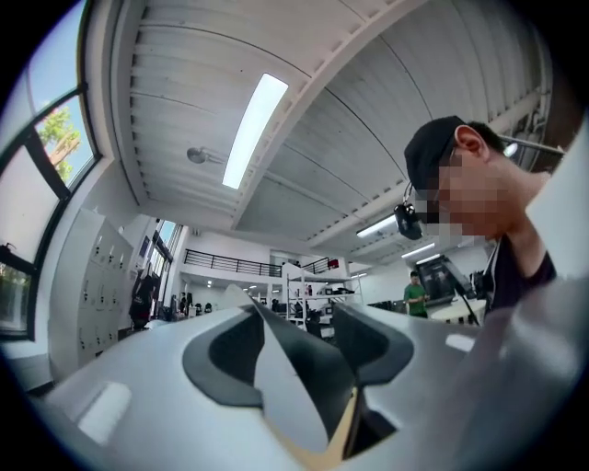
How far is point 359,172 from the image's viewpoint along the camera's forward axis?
5.677 feet

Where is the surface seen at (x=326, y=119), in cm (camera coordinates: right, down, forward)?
(27.5, -114.6, 112.3)

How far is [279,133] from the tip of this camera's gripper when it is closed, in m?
1.394

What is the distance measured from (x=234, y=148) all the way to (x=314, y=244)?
273.9 cm

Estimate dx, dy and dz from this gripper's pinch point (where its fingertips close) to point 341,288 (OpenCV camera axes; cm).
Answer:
(110.9, 132.0, 324.3)

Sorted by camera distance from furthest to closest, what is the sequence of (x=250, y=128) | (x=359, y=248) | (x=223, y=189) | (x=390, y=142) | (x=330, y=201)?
(x=359, y=248), (x=330, y=201), (x=223, y=189), (x=390, y=142), (x=250, y=128)

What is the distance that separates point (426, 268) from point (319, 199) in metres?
6.616

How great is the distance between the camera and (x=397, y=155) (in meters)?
1.450

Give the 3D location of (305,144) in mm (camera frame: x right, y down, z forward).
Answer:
(74, -998, 1377)

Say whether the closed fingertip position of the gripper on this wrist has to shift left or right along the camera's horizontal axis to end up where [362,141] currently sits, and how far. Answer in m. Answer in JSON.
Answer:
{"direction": "right", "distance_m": 0.717}

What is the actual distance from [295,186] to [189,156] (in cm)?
129.8

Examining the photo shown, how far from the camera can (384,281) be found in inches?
203.06

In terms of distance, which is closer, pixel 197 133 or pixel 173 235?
pixel 197 133

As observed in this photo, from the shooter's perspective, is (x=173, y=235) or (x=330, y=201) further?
(x=173, y=235)

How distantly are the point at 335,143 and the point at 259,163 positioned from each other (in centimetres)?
87.5

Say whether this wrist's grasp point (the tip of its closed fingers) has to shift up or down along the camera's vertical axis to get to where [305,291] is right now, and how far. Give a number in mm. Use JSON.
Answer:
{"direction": "down", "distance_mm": 977}

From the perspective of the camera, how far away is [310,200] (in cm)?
222.8

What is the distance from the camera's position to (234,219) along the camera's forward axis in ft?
7.439

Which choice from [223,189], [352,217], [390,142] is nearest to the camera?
[390,142]

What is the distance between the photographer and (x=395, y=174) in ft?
5.663

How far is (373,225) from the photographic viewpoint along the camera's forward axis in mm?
2394

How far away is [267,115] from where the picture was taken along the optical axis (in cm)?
81.7

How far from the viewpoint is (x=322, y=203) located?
2323 mm

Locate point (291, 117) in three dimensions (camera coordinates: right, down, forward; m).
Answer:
(-0.059, -0.990, 0.960)

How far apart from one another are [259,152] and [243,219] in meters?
1.460

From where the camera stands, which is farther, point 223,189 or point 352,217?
point 352,217

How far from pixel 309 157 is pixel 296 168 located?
0.221 meters
